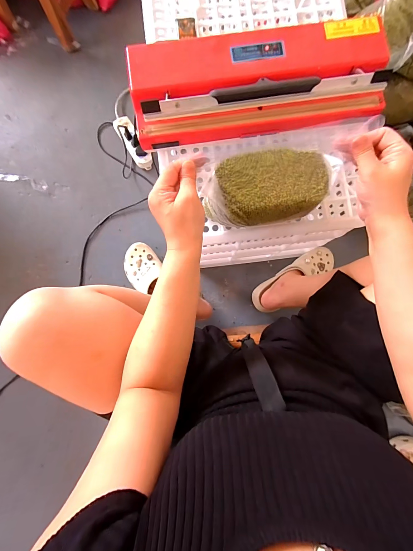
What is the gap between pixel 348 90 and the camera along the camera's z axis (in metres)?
0.428

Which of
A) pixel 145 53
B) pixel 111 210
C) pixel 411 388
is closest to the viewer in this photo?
pixel 411 388

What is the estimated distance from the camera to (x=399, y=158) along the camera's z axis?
1.044 feet

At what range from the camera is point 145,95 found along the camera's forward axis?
1.412 ft

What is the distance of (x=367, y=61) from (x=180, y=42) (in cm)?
31.3

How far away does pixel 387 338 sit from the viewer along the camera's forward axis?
1.175 ft

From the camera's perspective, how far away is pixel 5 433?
2.682 ft

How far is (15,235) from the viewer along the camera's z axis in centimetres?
84.0

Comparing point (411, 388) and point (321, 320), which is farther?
point (321, 320)

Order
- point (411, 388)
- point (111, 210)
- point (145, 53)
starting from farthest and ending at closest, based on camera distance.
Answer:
point (111, 210), point (145, 53), point (411, 388)

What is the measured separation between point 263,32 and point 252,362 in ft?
1.748

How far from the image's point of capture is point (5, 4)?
0.825m

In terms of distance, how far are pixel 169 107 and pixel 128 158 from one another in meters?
0.460

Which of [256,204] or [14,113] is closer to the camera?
[256,204]

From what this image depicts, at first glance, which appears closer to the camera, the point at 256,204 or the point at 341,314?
the point at 256,204

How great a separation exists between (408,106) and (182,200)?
72.2 centimetres

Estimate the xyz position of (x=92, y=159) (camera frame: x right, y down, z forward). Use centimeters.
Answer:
(-35.9, -36.5, 82.9)

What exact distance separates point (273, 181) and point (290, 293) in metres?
0.328

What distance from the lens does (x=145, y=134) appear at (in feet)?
1.498

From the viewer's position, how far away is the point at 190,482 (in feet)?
0.673

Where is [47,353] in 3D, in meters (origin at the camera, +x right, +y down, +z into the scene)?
(-0.207, 0.100, 0.340)

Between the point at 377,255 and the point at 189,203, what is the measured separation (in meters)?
0.262

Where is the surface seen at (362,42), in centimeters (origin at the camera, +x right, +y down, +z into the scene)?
(26.0, -38.8, 43.8)
